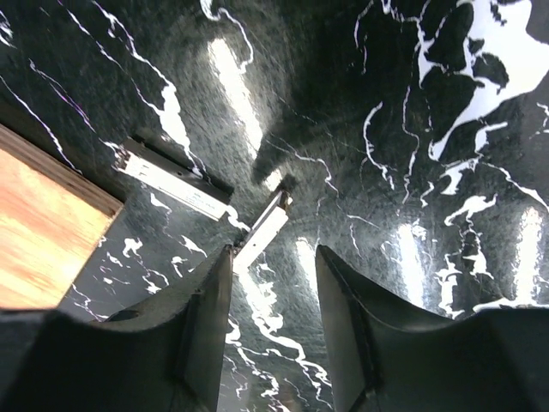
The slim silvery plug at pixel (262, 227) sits 7 in from the camera.
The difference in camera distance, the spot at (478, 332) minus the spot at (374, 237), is -5 in.
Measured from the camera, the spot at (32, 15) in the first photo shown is 5 in away.
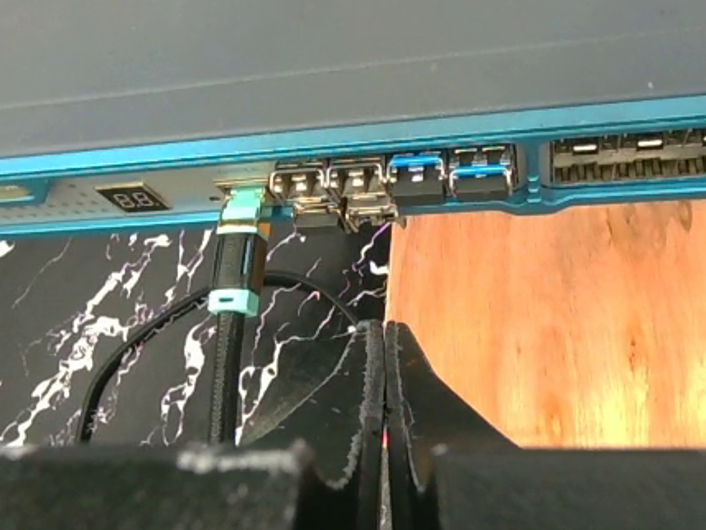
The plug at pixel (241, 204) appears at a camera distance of 7 in.
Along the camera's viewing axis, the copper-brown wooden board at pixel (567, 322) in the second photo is 16 in out.
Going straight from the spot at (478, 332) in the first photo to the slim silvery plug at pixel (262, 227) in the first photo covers 5 in.
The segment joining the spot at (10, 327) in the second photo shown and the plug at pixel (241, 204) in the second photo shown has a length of 18 in.
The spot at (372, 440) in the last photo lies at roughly 3 in from the camera.
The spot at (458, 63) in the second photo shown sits 6 in from the camera.
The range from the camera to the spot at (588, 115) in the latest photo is 5 in.
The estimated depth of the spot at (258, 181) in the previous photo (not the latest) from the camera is 6 in.
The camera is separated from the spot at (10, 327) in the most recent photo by 21 in.
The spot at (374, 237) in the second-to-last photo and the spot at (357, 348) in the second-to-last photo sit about 4 in from each other.
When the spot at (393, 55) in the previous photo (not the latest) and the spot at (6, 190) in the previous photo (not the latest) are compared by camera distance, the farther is the spot at (6, 190) in the previous photo (not the latest).
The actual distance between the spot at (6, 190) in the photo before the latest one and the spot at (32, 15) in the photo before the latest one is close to 4 in.
